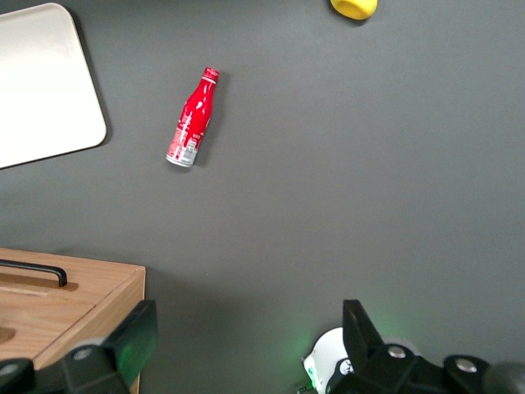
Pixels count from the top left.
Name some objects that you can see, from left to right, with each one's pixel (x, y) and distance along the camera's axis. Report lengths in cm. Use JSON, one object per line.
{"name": "wooden box", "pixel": [41, 321], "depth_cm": 43.5}
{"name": "white tray", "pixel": [49, 104], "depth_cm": 62.2}
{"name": "red bottle", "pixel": [195, 116], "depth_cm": 58.3}

